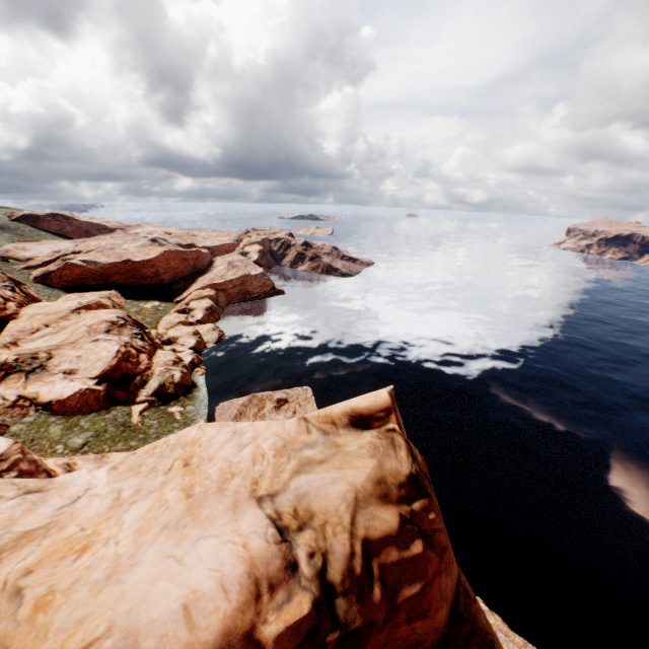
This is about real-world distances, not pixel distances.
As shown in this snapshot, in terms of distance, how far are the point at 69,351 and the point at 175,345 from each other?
1506 cm

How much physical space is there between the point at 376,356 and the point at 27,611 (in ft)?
179

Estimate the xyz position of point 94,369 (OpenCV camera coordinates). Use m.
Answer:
(-28.58, 5.61, 40.38)

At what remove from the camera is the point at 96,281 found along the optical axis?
72.9 m

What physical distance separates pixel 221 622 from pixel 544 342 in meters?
76.1

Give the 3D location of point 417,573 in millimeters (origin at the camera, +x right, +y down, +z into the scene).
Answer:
(2792, 7492, 9766)

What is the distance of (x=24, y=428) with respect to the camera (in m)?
32.8

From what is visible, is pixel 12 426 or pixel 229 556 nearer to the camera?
pixel 229 556

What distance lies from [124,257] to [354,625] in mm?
89532

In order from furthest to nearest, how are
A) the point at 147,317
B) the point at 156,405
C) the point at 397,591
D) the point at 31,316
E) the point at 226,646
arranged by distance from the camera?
the point at 147,317, the point at 31,316, the point at 156,405, the point at 397,591, the point at 226,646

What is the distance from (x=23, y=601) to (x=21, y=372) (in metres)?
44.1

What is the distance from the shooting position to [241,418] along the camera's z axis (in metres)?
41.3

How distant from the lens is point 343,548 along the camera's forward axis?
9.24 metres

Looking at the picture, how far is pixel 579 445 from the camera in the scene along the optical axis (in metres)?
39.8

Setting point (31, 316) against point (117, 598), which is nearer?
point (117, 598)

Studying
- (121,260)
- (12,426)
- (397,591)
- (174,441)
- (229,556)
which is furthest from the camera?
(121,260)

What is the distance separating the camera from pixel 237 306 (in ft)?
262

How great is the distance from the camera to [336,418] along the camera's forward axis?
523 inches

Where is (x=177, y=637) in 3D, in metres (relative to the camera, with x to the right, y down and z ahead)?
(-2.95, 6.30, 6.54)

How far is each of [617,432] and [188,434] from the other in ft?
175

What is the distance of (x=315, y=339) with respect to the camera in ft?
212

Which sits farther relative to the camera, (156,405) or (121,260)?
(121,260)

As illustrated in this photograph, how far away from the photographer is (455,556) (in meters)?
27.4
